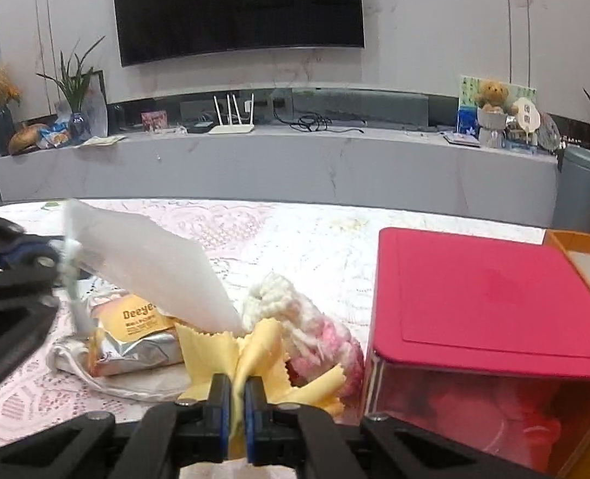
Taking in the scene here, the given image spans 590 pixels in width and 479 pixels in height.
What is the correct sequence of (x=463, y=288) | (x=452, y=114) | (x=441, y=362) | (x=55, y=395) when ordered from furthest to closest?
1. (x=452, y=114)
2. (x=55, y=395)
3. (x=463, y=288)
4. (x=441, y=362)

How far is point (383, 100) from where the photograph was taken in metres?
1.752

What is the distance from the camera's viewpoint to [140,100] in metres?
1.990

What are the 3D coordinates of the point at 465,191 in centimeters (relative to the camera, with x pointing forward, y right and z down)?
(157.6, 70.4, -21.1)

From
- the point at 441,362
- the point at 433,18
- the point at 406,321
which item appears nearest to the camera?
the point at 441,362

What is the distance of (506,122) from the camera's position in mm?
1540

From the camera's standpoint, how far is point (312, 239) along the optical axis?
1.596 ft

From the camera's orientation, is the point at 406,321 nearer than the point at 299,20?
Yes

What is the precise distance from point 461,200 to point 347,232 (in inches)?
49.95

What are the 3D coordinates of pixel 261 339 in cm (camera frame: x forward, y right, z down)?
(13.2, -1.1, 3.3)

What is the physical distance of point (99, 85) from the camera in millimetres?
1950

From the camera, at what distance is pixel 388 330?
146 millimetres

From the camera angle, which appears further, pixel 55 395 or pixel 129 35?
pixel 129 35

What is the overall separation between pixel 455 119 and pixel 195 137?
117.8 centimetres

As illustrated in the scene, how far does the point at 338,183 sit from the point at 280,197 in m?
0.261

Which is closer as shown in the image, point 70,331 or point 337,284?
point 70,331

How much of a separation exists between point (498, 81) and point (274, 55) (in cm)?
100.6

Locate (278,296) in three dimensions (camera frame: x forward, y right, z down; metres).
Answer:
(0.218, -0.009, 0.030)

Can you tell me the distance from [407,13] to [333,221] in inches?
57.59

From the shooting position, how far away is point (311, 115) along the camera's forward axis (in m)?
1.849

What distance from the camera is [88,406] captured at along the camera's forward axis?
0.242 m

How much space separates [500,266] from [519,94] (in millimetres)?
1763

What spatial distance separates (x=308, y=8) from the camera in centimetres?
154.5
